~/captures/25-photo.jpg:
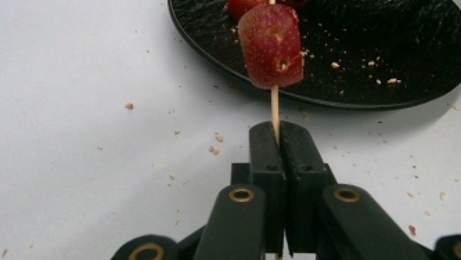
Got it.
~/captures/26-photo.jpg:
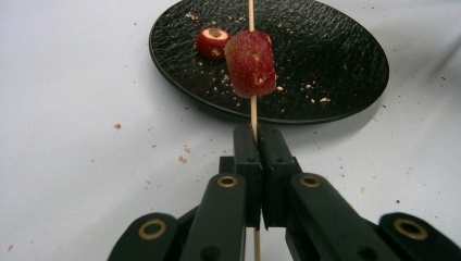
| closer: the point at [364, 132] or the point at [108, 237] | The point at [108, 237] |
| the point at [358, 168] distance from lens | 15.8 centimetres |
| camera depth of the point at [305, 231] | 5.9 centimetres |
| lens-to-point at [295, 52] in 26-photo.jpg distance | 22.5 centimetres |
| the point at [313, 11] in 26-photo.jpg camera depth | 26.3 centimetres |
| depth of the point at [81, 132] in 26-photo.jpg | 16.1 centimetres |
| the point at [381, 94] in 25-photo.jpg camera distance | 15.8 centimetres |
